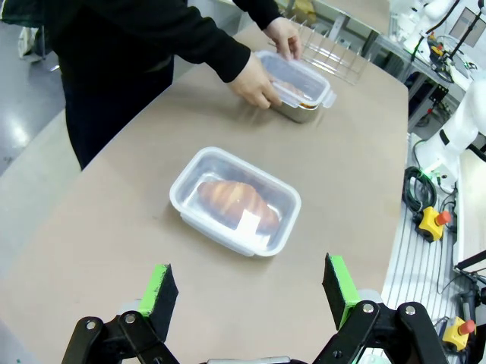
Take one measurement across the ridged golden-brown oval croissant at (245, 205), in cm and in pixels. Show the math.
Physical span ≈ 12.8 cm
Edge pixels: (199, 198), (274, 211)
Apparent span = √((274 − 199)² + (211 − 198)²) = 76 px
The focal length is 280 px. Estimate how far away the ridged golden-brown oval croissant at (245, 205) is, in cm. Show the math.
Depth = focal length × physical span / apparent span = 280 × 12.8 / 76 = 47.2 cm
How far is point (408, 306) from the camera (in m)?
0.088
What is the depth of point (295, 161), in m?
0.563
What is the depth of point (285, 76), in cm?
65.1
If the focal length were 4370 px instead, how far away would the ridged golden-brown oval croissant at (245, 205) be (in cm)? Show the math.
Depth = focal length × physical span / apparent span = 4370 × 12.8 / 76 = 736.0 cm
